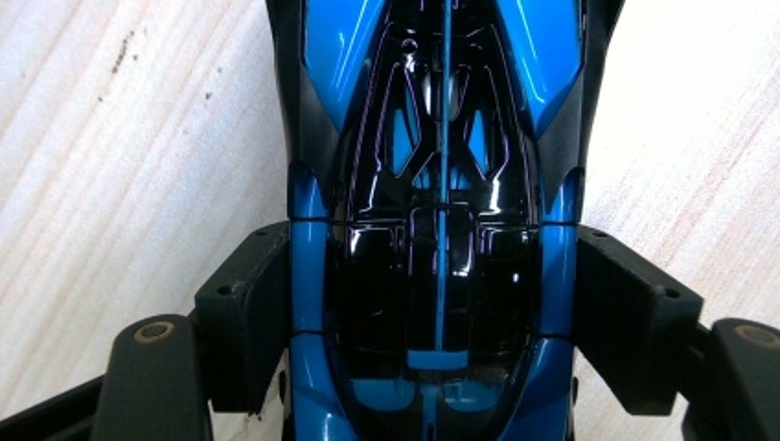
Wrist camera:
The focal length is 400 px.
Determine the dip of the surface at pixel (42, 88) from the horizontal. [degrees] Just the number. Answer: 0
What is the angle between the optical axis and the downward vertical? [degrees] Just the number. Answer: 6
